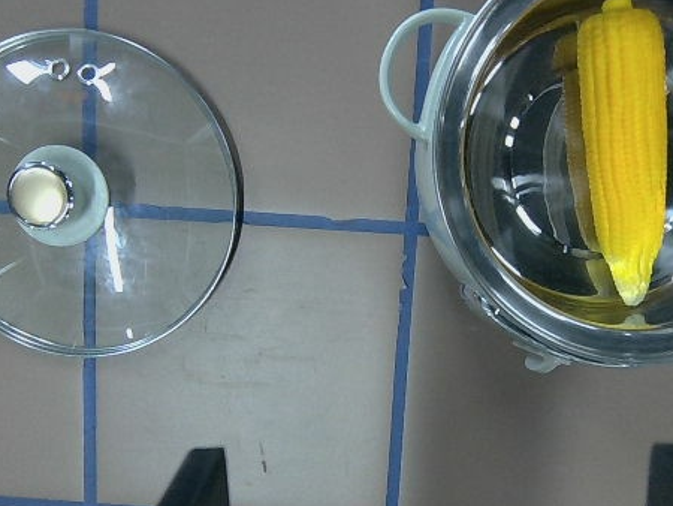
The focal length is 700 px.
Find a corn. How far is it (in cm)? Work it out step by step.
Location: (621, 53)
Endpoints: (587, 150), (666, 148)
Span in pixels = sqrt((666 - 587)^2 + (150 - 148)^2) = 79 px
Physical span ≈ 4.6 cm
Distance from the camera = focal length * physical span / span in pixels = 700 * 4.6 / 79 = 40.8 cm
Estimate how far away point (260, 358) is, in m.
0.531
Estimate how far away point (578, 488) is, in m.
0.543
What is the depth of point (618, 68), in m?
0.410
